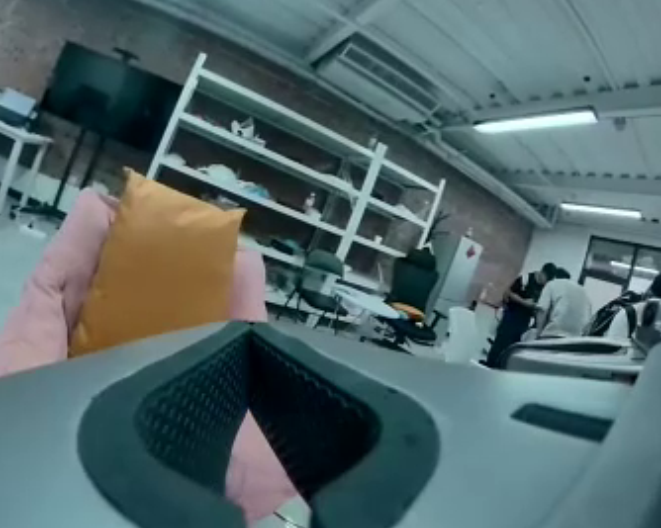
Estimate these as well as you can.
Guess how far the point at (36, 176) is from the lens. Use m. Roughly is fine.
1.94

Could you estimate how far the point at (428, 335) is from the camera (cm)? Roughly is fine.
297

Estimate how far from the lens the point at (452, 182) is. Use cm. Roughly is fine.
456

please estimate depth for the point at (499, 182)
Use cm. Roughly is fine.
453

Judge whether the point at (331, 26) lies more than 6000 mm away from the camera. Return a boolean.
False

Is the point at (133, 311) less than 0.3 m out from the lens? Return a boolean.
False

